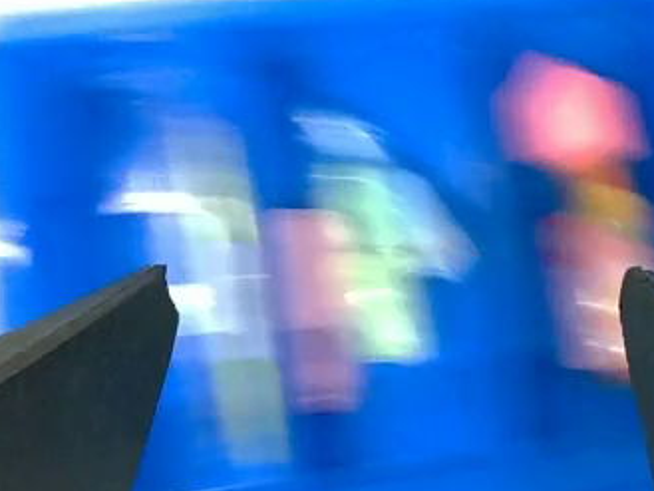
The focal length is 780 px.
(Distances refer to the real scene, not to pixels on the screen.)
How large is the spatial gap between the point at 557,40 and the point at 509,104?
0.034 metres

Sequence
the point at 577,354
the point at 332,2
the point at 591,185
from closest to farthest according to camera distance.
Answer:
the point at 332,2
the point at 591,185
the point at 577,354

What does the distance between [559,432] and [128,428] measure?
226 mm

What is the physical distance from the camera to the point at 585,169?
29.5 centimetres

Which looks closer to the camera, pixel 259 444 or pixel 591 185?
pixel 591 185

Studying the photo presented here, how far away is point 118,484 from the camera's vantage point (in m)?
0.132

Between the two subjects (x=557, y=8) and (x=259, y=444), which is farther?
(x=259, y=444)

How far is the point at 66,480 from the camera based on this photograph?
11.4cm

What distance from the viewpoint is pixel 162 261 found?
33.0 cm

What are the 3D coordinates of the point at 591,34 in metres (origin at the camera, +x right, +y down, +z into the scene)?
(0.106, -0.084, 0.297)

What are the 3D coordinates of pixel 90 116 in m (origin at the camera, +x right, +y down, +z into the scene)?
(-0.092, -0.051, 0.316)

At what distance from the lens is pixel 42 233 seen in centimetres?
29.2

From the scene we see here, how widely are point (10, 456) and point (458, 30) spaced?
24.2 cm

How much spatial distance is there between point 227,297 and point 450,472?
11.3cm

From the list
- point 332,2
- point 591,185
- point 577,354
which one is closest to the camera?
point 332,2

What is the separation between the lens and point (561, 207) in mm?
308

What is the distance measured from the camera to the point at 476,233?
0.327 meters

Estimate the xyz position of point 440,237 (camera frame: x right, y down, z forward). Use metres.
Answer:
(0.048, -0.004, 0.325)

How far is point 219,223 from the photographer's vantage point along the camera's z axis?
32.7 centimetres

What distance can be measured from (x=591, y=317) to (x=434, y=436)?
8.1 centimetres

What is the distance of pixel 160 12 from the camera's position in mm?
255

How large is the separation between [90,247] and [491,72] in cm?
17.7

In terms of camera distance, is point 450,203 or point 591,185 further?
point 450,203
